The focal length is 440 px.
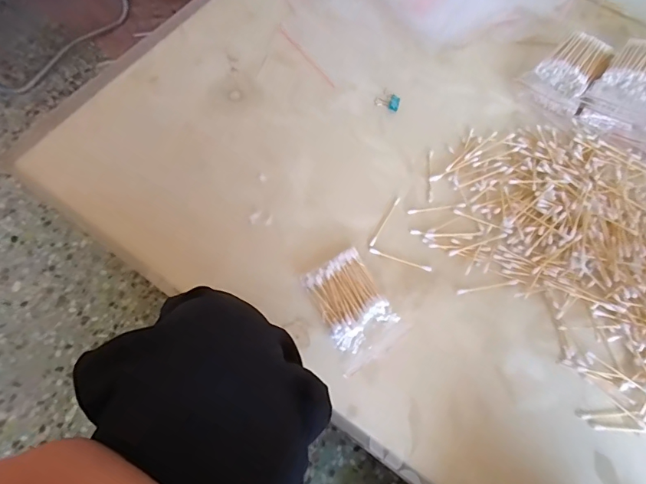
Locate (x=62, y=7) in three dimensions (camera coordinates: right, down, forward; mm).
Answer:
(-639, -576, 1089)

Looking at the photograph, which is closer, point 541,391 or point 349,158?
point 541,391

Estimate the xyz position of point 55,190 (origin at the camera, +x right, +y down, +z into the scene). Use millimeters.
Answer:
(-295, -57, 490)

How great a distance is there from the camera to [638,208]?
48.8 centimetres

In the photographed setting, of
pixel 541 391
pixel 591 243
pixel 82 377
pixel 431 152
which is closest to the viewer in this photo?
pixel 82 377

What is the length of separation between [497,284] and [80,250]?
799 millimetres

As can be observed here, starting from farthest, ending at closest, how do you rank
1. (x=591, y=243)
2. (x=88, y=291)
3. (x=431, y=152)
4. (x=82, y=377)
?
(x=88, y=291) > (x=431, y=152) > (x=591, y=243) > (x=82, y=377)

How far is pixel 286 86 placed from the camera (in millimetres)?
563

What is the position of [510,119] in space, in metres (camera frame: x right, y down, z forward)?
(0.234, -0.153, 0.553)

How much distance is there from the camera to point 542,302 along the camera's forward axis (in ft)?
1.49

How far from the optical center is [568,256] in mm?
469

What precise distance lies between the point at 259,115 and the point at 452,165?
238 millimetres

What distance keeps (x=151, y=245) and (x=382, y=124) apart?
303 millimetres

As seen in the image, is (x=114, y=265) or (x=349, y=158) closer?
(x=349, y=158)

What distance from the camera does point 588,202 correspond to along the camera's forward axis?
482mm

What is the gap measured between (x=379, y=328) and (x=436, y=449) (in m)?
0.12

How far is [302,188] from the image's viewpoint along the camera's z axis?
0.50 metres

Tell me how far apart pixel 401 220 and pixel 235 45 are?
0.33m

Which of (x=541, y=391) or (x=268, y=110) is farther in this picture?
(x=268, y=110)

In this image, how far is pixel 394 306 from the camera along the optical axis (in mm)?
449

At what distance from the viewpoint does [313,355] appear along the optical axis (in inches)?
16.94

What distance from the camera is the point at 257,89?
560 millimetres

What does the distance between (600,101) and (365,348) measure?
1.330 feet
